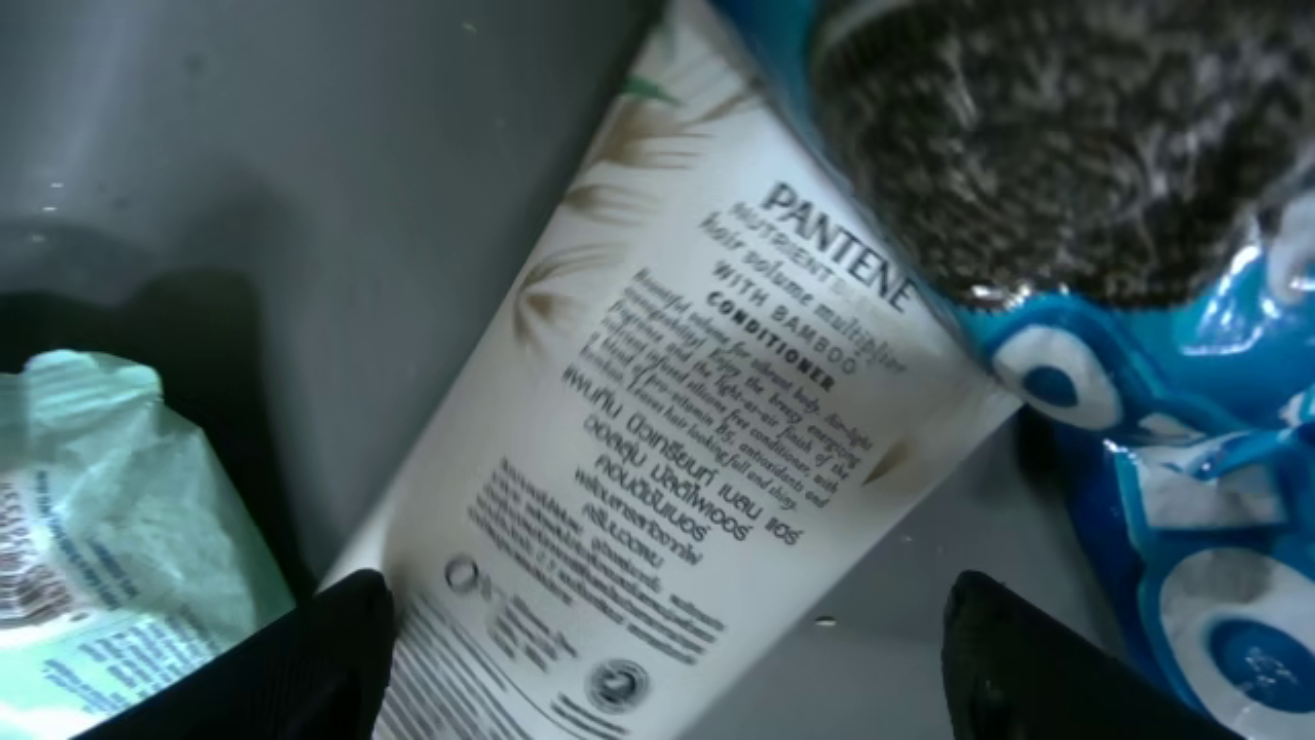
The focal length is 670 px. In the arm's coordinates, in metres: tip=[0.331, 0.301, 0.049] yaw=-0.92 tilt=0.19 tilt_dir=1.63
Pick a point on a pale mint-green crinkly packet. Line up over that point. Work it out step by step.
Pale mint-green crinkly packet: at (144, 586)
Where the gripper would land: (652, 608)
Error right in the image ≈ -0.087 m
Error up in the image ≈ -0.009 m (measured parallel to the ground, though from here the point appears above the landing spot)
Image right, in the arm's axes = (cos(yaw), sin(yaw)) = (cos(-0.92), sin(-0.92)) = (0.606, -0.796)
Image up, in the arm's axes = (-sin(yaw), cos(yaw)) = (0.796, 0.606)
Move = error right × image right + error up × image up = -0.087 × (0.606, -0.796) + (-0.009) × (0.796, 0.606) = (-0.060, 0.064) m
Goal = tip + move = (0.331, 0.301) + (-0.060, 0.064) = (0.271, 0.365) m
Distance to move = √((-0.060)² + 0.064²) = 0.088 m
Lined up before the move (within 0.02 m)? 0.088 ≥ 0.02, so no
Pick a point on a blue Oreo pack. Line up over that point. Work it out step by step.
Blue Oreo pack: at (1065, 142)
Where the gripper would land: (652, 608)
Error right in the image ≈ 0.038 m
Error up in the image ≈ 0.064 m
Image right, in the arm's axes = (cos(yaw), sin(yaw)) = (cos(-0.92), sin(-0.92)) = (0.606, -0.796)
Image up, in the arm's axes = (-sin(yaw), cos(yaw)) = (0.796, 0.606)
Move = error right × image right + error up × image up = 0.038 × (0.606, -0.796) + 0.064 × (0.796, 0.606) = (0.074, 0.009) m
Goal = tip + move = (0.331, 0.301) + (0.074, 0.009) = (0.405, 0.310) m
Distance to move = √(0.074² + 0.009²) = 0.075 m
Lined up before the move (within 0.02 m)? 0.075 ≥ 0.02, so no
